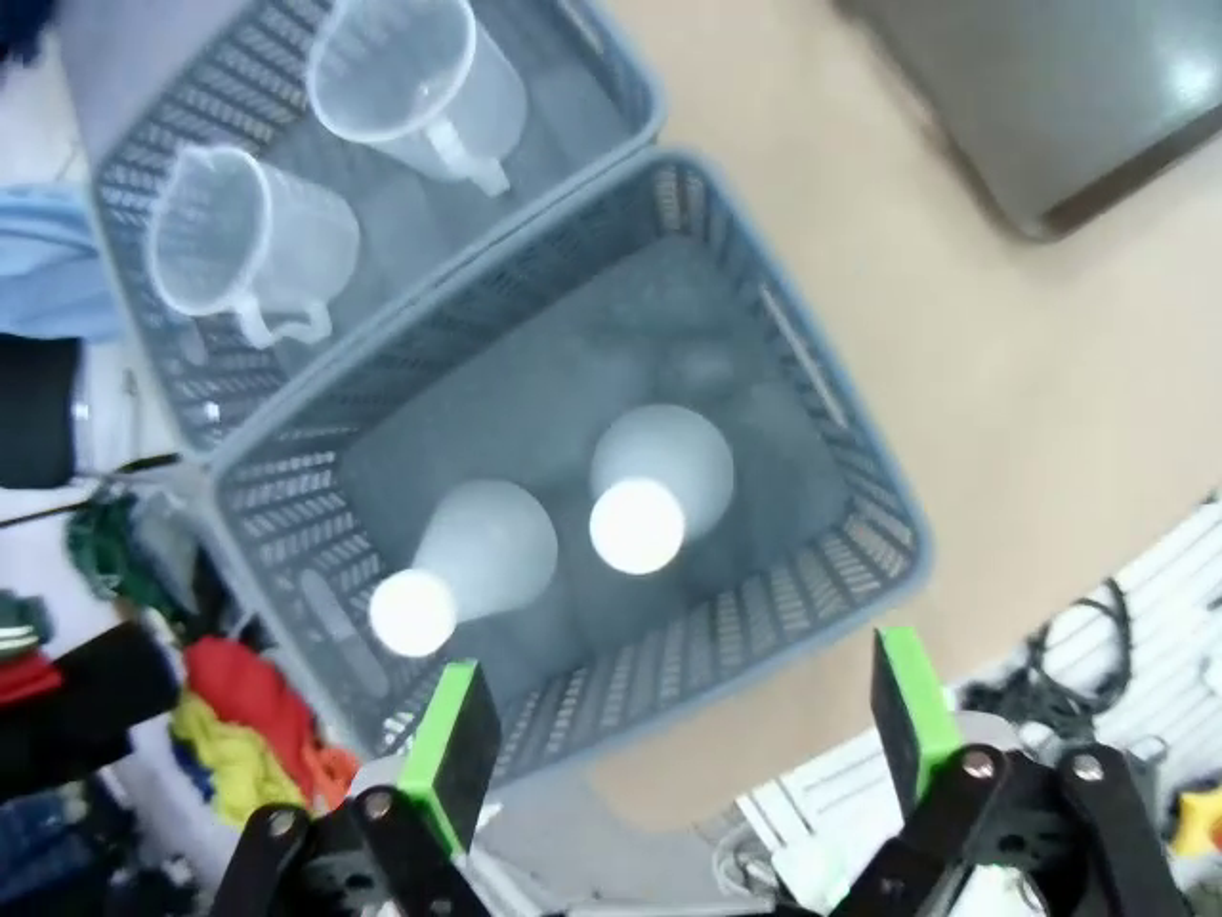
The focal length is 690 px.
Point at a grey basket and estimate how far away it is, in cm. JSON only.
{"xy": [646, 276], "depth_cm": 40.0}
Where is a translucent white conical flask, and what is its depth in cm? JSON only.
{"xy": [485, 554], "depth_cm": 35.5}
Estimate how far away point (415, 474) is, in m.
0.435
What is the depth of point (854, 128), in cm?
37.5
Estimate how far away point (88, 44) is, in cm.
44.3
